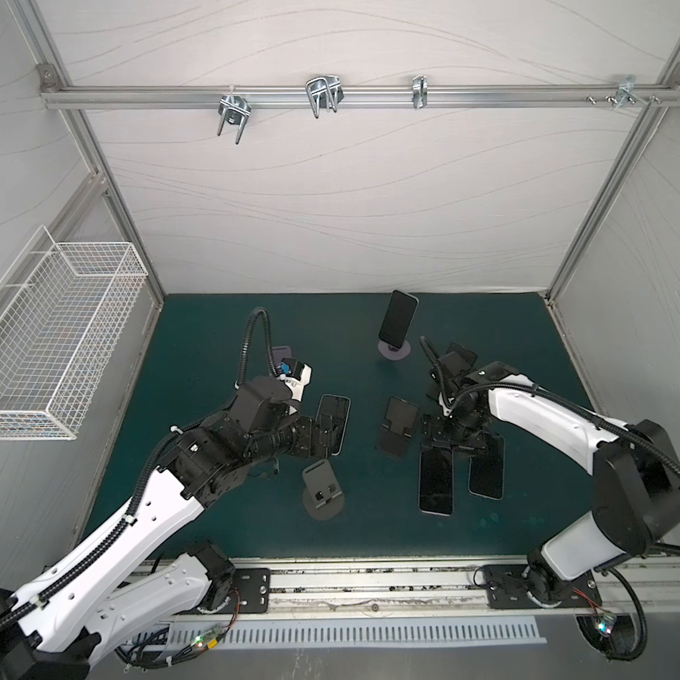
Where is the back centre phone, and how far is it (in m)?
(400, 313), 1.002 m
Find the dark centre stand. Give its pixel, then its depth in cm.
(396, 430), 91.5 cm
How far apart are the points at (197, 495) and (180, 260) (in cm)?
86.0
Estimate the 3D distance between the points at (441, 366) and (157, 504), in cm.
49.1
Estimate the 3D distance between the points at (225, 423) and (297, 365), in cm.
14.8
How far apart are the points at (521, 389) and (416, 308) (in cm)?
43.4
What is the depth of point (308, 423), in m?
0.620
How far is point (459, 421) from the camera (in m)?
0.738
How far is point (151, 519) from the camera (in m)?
0.446
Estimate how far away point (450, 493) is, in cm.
86.0
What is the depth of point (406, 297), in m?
1.001
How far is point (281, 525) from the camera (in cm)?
78.2
